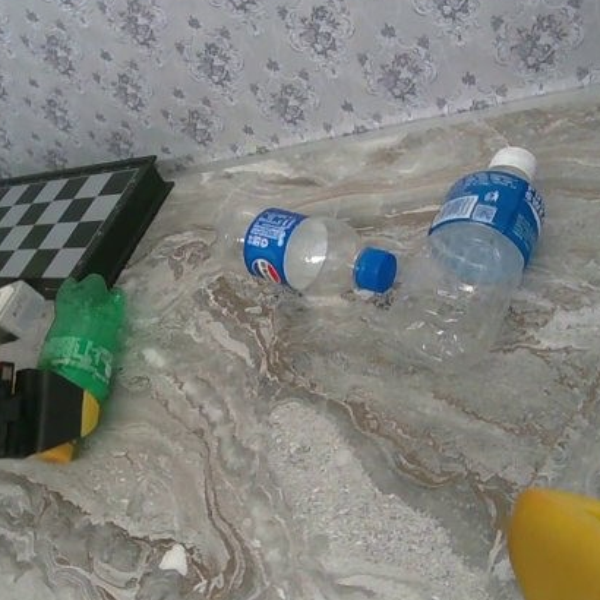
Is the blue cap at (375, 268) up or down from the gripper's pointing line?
down
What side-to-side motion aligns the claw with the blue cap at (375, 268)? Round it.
11 cm right
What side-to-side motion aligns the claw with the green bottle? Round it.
12 cm left
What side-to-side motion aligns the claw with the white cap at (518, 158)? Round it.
20 cm right
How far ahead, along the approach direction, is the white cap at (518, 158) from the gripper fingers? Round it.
about 32 cm
